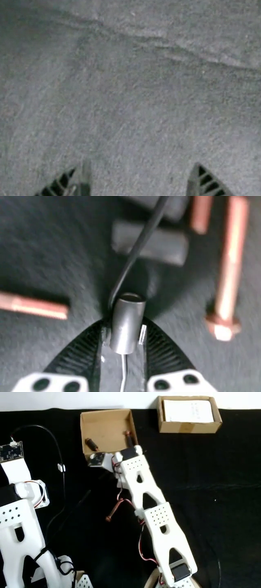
How far does the point at (113, 179) lie from the point of view of this shot?
1) 2 in
2) 5 in
3) 1 in
4) 9 in
4)
Camera-to-point at (38, 84) range?
1) 69 in
2) 9 in
3) 35 in
4) 17 in
2)
Estimate the real-world distance between the point at (138, 31) and the point at (200, 129).
1) 4 in
2) 6 in
3) 3 in
3)
Estimate how far from the lens the point at (138, 31) is.
1) 6 in
2) 9 in
2)
What's the depth of the point at (200, 129) in this frame?
1) 16 in
2) 3 in
3) 9 in
4) 5 in
3)
Determine the distance from the point at (83, 81) to the point at (38, 84).
1) 1 in
2) 2 in
1)
